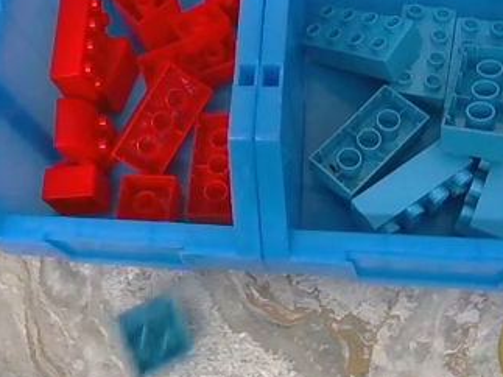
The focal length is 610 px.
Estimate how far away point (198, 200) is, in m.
0.34
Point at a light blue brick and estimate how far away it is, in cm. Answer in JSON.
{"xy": [494, 201], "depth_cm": 29.7}
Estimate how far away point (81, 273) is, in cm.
36.0
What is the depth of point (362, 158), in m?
0.33
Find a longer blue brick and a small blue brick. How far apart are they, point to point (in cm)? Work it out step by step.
Longer blue brick: at (435, 176), depth ≈ 30.9 cm
Small blue brick: at (376, 134), depth ≈ 33.6 cm
Gap in the image plane ≈ 3.0 cm
Depth gap = 33.6 − 30.9 = 2.7 cm
Straight-line distance = √(gap in the image plane² + depth gap²) = √(3.0² + 2.7²) = 4.0 cm
